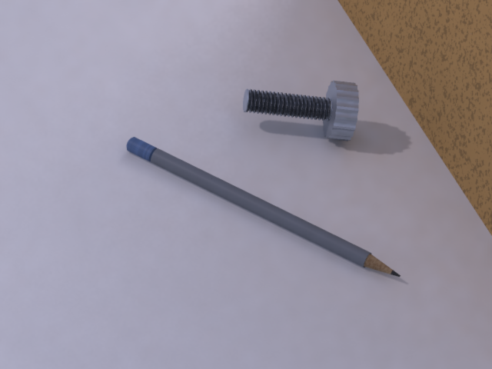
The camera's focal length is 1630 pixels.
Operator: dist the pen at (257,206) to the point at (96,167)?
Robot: 7.7cm.
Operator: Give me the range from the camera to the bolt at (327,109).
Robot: 79.6cm.
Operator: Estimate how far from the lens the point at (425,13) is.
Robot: 82.3cm.
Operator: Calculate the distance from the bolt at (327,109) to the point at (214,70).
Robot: 7.4cm.
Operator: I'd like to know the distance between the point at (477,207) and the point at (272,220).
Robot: 10.6cm.
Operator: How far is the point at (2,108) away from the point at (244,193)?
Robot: 12.7cm.
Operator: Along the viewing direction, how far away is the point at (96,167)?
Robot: 74.9cm.
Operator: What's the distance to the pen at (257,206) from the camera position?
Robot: 73.6cm.
